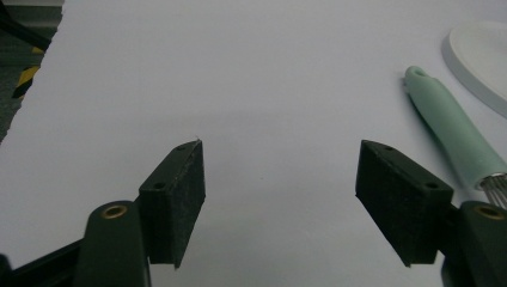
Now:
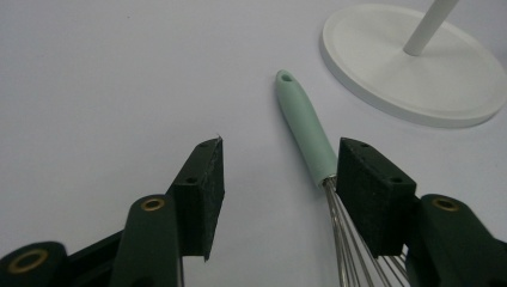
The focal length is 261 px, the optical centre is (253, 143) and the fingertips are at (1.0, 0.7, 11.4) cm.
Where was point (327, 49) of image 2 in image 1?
[455, 55]
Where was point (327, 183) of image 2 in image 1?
[486, 182]
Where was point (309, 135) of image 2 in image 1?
[458, 130]
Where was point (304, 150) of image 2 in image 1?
[451, 144]
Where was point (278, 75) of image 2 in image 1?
[409, 71]
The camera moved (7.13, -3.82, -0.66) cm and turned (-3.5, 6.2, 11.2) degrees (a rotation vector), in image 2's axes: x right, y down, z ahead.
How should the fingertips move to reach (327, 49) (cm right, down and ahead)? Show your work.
Match in image 1: (455, 55)
Lens distortion: small
Corrected for the turn = (455, 55) rotated by (3.5, -6.2, -11.2) degrees = (397, 10)
Parallax in x = 397 - 327 = 70 px
Pixels from centre = 397 - 253 = 144 px
Depth = (focal length · move right - pixels from centre · move ahead) / parallax = (261 · 7.13 - 144 · (-0.66)) / 70 = (1860.93 - (-95.04)) / 70 = 1955.97 / 70 = 27.9 cm
Right of the camera = (x - centre x) · depth / focal length = (327 - 253) · 27.9 / 261 = 7.9 cm
Down from the camera = (y - centre y) · depth / focal length = (49 - 143) · 27.9 / 261 = -10.0 cm
From the fingertips = (right, down, depth) - fingertips = (7.9, -10.0, 27.9) - (1.0, 0.7, 11.4) = (6.9, -10.7, 16.5) cm
Between the fingers? no
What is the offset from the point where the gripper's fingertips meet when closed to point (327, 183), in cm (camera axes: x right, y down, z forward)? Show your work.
Match in image 1: (486, 182)
Lens distortion: small
Corrected for the turn = (486, 182) rotated by (3.5, -6.2, -11.2) degrees = (441, 124)
Parallax in x = 441 - 327 = 114 px
Pixels from centre = 441 - 253 = 188 px
Depth = (focal length · move right - pixels from centre · move ahead) / parallax = (261 · 7.13 - 188 · (-0.66)) / 114 = (1860.93 - (-124.08)) / 114 = 1985.01 / 114 = 17.4 cm
Right of the camera = (x - centre x) · depth / focal length = (327 - 253) · 17.4 / 261 = 4.9 cm
Down from the camera = (y - centre y) · depth / focal length = (183 - 143) · 17.4 / 261 = 2.7 cm
From the fingertips = (right, down, depth) - fingertips = (4.9, 2.7, 17.4) - (1.0, 0.7, 11.4) = (3.9, 2.0, 6.0) cm
Between the fingers? no
